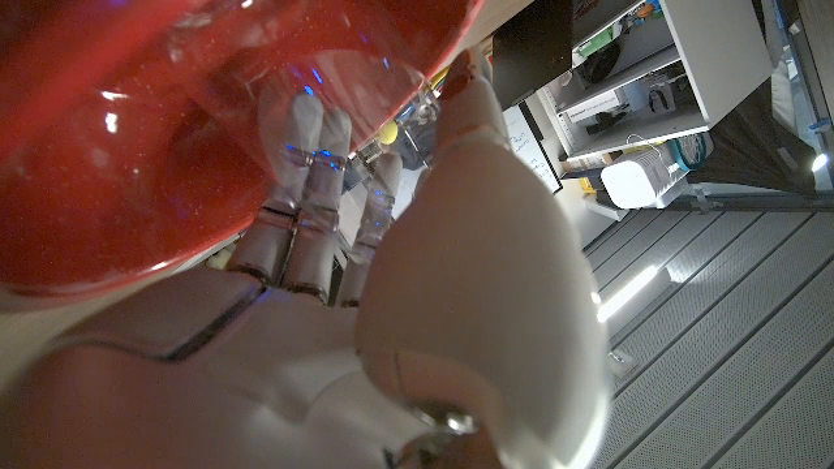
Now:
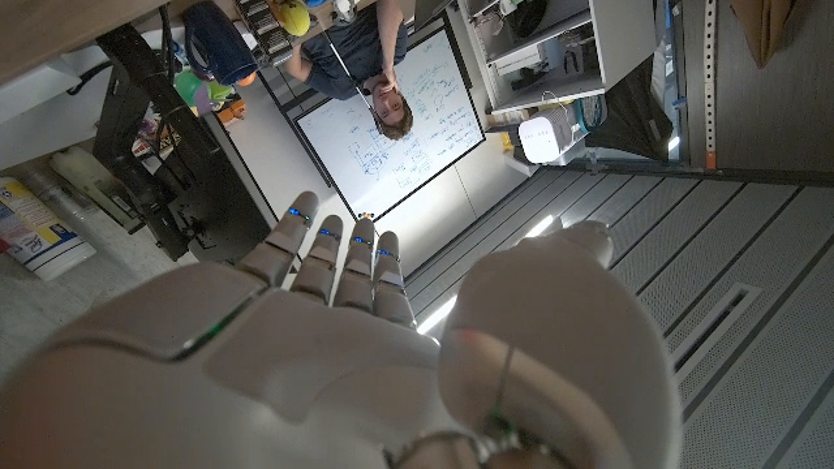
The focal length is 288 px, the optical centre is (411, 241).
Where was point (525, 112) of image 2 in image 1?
[608, 157]
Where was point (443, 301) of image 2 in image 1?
hidden
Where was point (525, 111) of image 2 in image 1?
[607, 155]
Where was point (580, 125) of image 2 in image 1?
[679, 164]
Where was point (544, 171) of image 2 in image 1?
[635, 213]
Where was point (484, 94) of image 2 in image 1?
[556, 142]
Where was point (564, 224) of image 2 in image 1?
[673, 275]
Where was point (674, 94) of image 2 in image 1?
[810, 116]
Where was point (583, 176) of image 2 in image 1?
[689, 216]
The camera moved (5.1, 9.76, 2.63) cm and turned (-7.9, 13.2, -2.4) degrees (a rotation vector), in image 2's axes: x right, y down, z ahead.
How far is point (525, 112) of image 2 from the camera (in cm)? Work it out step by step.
In image 1: (608, 157)
Lens distortion: small, but non-square pixels can throw off triangulation
Depth by eye ≈ 209.7 cm
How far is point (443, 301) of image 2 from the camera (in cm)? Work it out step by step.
In image 1: hidden, so can't triangulate
Depth by eye ≈ 209.4 cm
